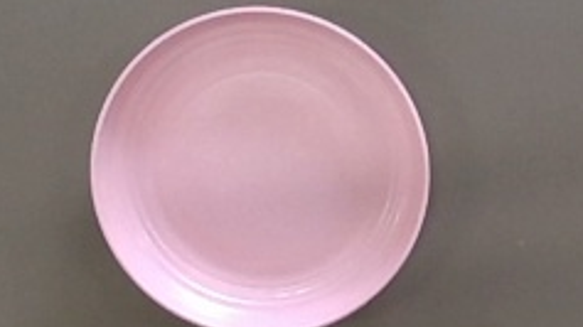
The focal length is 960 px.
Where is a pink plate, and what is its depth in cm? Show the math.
Position in the image: (259, 143)
Opposite edges: (92, 172), (429, 172)
Size in pixels = 429 - 92 = 337 px
Real size: about 19.8 cm
Distance = focal length * real size / size in pixels = 960 * 19.8 / 337 = 56.4 cm
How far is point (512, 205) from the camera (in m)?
0.588
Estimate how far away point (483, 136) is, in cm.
58.1
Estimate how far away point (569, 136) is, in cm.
58.1
